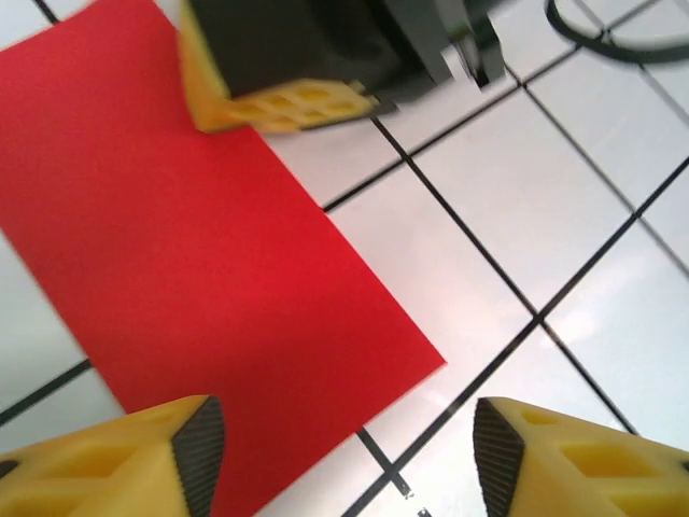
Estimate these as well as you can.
How much lateral travel brings the tool tip in line with the red paper @ 197,274 in inches? Just the number. Count right as positive.

-2.1

Quick check: fingertips to the red paper @ 197,274, along the approach axis, how far in inches? Just the number.

2.5

